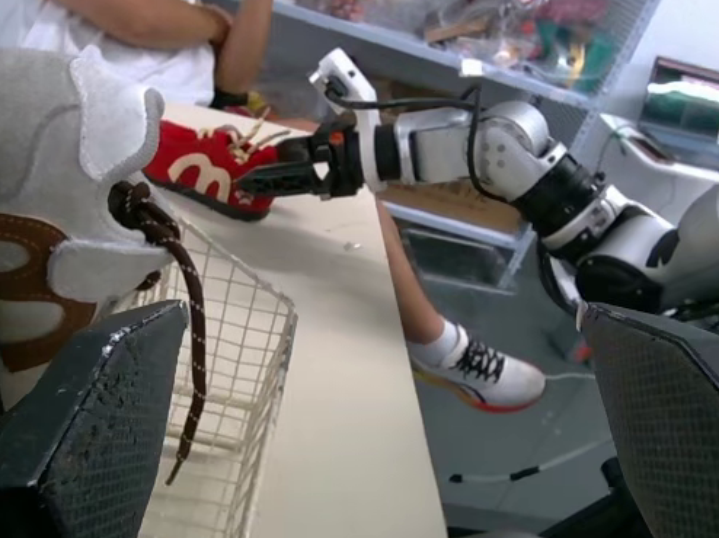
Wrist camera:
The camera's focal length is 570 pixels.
Need to know if the surface at (651,399) is further from the camera than the surface at (373,258). Yes or no?
Answer: no
Is the surface at (430,464) or the surface at (265,198) the nearer one?
Answer: surface at (430,464)
For the surface at (92,333) and the surface at (488,372), whose distance to the camera is larger?
Answer: surface at (488,372)
I'd like the distance from the camera to the surface at (607,197). Give it in cm.
Answer: 46.1
How far is it from the surface at (92,333) over to the surface at (430,464), in cm?
Answer: 33.3
